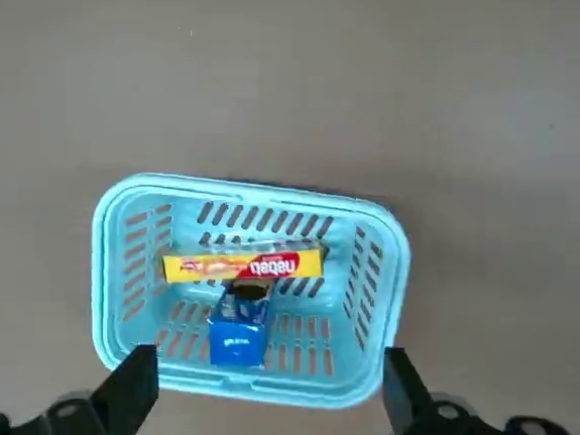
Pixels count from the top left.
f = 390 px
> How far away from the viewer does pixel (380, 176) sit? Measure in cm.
55.3cm
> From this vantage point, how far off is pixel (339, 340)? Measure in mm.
518mm
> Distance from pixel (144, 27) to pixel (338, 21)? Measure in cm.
25.6cm
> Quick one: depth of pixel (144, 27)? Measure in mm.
522mm
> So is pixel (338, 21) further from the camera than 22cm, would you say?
yes
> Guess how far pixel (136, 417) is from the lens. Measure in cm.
12.2cm
